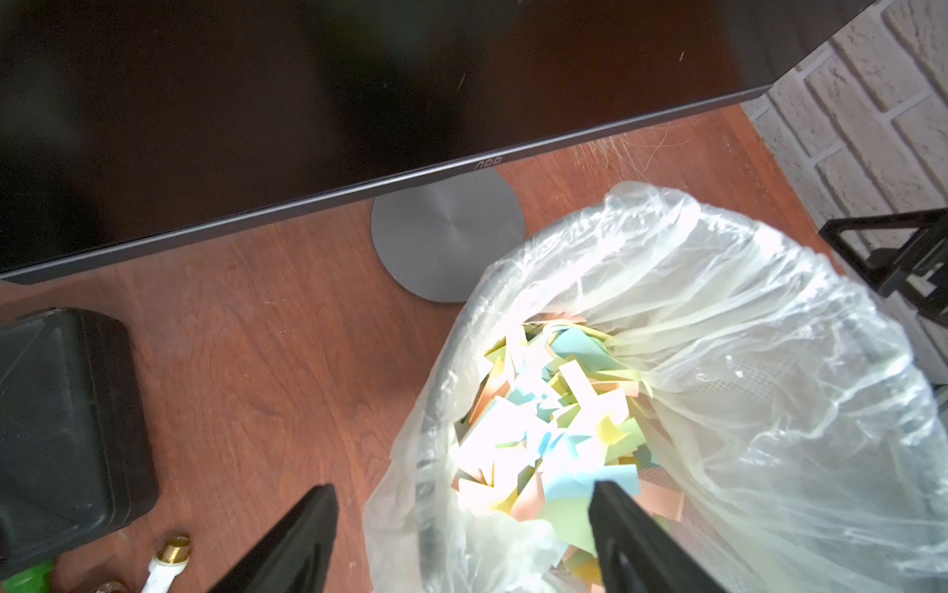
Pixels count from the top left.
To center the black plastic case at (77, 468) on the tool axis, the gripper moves 0.307 m to the left and 0.139 m down.
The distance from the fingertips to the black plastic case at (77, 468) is 0.356 m.
